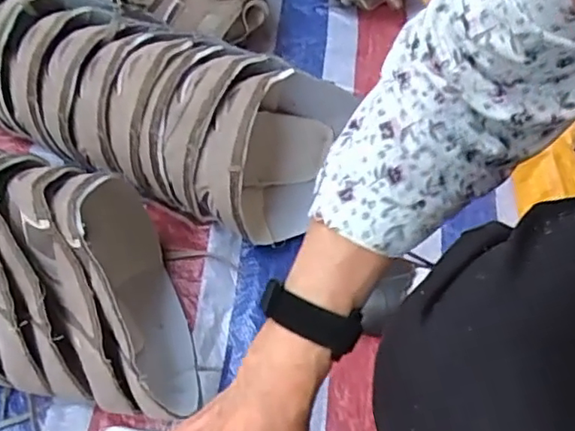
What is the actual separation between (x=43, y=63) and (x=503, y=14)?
1.746ft

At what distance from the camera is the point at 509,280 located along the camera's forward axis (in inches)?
9.10

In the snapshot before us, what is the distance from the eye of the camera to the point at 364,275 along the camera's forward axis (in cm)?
35.7

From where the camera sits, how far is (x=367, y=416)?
0.598m

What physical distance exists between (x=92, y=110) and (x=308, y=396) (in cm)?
42.3

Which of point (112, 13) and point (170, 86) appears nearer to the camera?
point (170, 86)

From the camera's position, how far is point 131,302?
24.34 inches

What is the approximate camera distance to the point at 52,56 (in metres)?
0.656

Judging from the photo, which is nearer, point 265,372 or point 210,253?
point 265,372

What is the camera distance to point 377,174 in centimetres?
34.5

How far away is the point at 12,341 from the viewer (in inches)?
19.99

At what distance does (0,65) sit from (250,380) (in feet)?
1.598

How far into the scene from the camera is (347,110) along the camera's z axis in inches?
27.56

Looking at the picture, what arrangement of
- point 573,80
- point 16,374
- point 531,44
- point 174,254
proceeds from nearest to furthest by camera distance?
point 531,44 < point 573,80 < point 16,374 < point 174,254

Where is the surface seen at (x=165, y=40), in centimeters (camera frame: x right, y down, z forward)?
(-13.4, -19.1, 65.6)

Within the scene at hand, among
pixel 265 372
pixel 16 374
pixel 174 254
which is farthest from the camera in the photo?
pixel 174 254

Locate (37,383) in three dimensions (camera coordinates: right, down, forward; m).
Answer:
(-0.226, 0.152, 0.519)

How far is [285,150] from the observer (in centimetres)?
70.3

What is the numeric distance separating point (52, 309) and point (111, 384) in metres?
0.083

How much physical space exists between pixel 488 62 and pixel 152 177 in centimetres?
42.5

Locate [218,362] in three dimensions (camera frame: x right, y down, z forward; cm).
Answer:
(-7.4, 15.6, 61.9)

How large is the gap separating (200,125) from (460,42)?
0.332 metres

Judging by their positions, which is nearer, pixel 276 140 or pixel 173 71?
pixel 173 71
